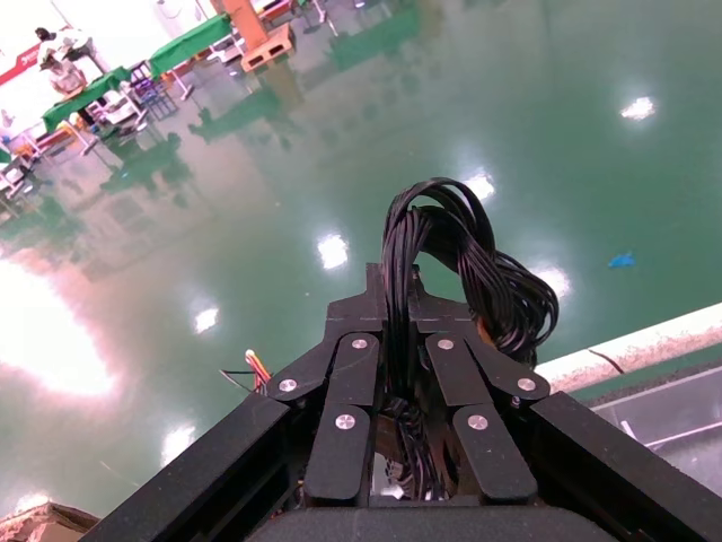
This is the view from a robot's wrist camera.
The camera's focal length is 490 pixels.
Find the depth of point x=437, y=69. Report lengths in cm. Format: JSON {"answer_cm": 344.8}
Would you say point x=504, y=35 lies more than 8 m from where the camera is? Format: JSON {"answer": false}
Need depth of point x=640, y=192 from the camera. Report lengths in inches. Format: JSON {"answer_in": 70.2}
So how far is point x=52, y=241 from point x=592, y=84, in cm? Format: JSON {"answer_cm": 422.5}
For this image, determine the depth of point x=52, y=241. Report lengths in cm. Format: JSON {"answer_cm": 417.5}
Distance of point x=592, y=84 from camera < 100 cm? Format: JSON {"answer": false}
